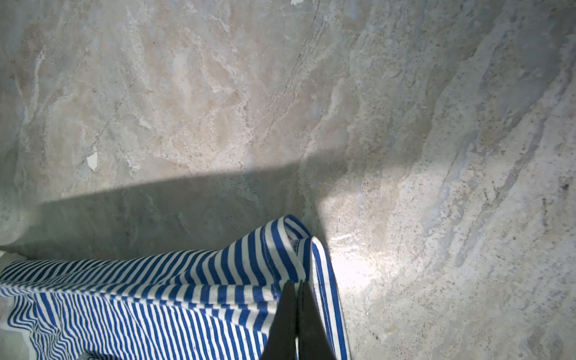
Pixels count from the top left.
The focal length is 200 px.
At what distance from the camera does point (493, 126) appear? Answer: The z-distance from the camera to point (493, 126) is 11.7 centimeters.
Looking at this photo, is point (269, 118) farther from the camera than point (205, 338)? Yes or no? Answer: No
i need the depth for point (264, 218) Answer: From where the picture was taken, point (264, 218) is about 16.8 centimeters away.
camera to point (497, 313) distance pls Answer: From where the picture was taken, point (497, 313) is about 13.4 centimeters away.
